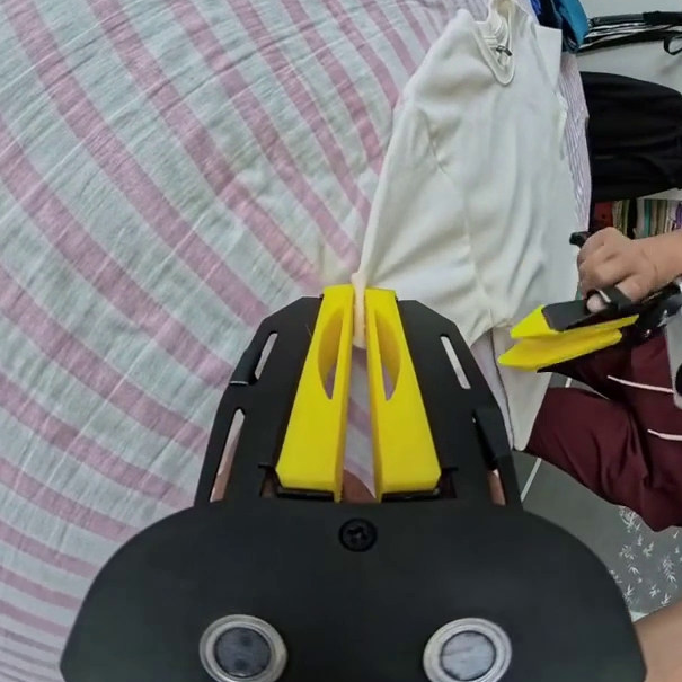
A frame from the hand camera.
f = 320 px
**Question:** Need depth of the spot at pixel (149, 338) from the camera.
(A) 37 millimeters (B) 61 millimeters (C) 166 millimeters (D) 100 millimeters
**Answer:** C

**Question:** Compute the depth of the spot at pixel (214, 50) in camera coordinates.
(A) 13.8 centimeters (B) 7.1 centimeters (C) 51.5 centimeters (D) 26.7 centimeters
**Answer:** A

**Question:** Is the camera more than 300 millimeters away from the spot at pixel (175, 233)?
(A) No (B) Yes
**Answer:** A

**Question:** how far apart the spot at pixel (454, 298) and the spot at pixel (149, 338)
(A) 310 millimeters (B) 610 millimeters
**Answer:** A

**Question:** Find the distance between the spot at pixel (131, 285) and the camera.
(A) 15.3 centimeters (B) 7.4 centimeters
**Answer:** A

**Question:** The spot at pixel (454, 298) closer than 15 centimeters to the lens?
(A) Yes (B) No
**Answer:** B

